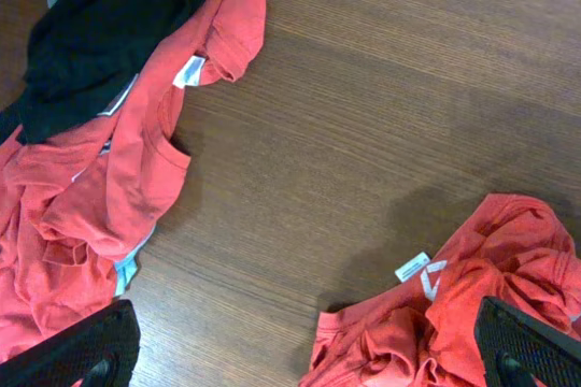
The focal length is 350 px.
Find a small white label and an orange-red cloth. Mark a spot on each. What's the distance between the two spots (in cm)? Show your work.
Small white label: at (412, 267), depth: about 32.5 cm
Orange-red cloth: at (396, 342), depth: about 26.9 cm
Difference in the image plane: about 5.5 cm
Depth difference = 32.5 - 26.9 = 5.6 cm
Total distance = sqrt(difference in the image plane^2 + depth difference^2) = sqrt(5.5^2 + 5.6^2) = 7.8 cm
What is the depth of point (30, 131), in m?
0.30
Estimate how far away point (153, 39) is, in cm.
32.6
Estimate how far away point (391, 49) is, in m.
0.35
